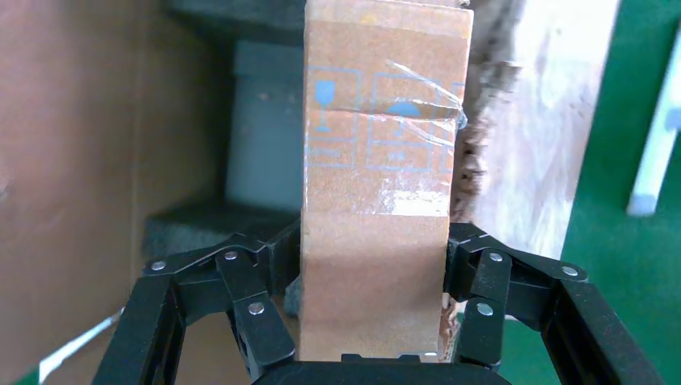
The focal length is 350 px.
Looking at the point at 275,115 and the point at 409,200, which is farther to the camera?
the point at 275,115

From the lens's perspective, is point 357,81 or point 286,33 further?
point 286,33

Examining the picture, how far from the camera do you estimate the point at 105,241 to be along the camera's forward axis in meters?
0.321

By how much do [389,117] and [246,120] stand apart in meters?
0.358

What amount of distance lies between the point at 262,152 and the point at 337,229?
350mm

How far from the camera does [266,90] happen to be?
1.397 feet

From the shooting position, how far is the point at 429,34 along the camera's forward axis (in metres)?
0.111

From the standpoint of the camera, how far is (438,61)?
0.371 feet

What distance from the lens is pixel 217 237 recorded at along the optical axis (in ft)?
1.191

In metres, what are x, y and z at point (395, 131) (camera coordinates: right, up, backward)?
(0.017, 0.021, -0.116)

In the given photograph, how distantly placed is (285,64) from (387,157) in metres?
0.330

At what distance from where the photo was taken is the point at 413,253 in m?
0.124

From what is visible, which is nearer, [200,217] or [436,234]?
[436,234]

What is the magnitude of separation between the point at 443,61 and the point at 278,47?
32.3cm

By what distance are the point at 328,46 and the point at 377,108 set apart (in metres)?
0.025

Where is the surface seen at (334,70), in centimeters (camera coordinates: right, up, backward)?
(-0.3, 4.0, -11.1)

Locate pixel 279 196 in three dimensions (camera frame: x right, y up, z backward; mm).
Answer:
(-83, -1, -459)

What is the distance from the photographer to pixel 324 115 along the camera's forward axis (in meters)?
0.113

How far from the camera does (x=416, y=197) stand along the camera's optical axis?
120 mm

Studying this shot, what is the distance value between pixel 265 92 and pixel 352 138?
344 mm

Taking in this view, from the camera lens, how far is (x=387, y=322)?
12.7 centimetres
